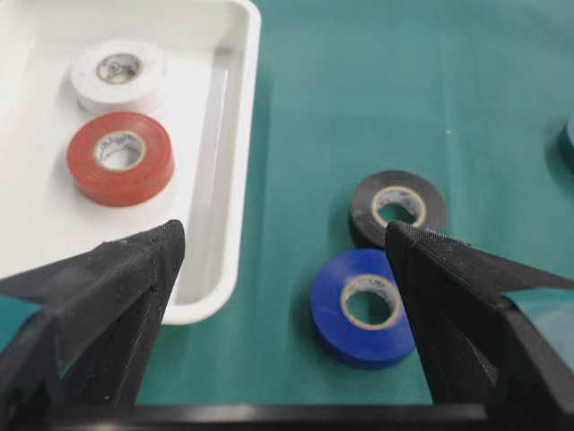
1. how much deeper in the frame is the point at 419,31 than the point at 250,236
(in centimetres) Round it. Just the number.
12
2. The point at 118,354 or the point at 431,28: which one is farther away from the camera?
point at 431,28
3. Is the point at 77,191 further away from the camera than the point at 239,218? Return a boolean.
true
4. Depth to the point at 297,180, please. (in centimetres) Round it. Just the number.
43
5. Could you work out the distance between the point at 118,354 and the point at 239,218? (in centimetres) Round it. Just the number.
24
